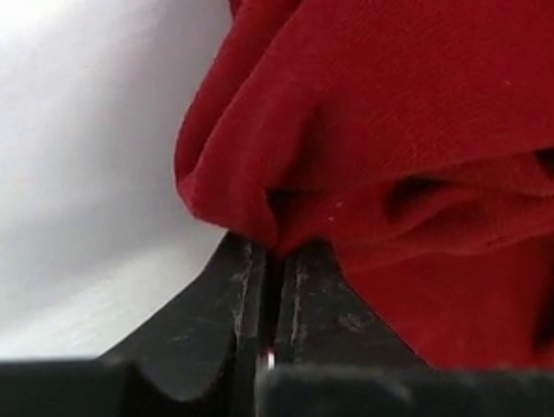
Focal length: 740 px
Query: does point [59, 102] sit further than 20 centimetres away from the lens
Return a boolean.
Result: false
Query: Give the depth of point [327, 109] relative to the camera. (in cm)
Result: approx. 11.9 centimetres
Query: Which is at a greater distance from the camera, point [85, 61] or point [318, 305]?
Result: point [85, 61]
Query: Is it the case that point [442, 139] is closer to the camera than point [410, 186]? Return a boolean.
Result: true
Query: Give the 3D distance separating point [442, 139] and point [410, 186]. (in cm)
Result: approx. 3.0 centimetres
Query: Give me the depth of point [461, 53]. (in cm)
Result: approx. 12.0 centimetres
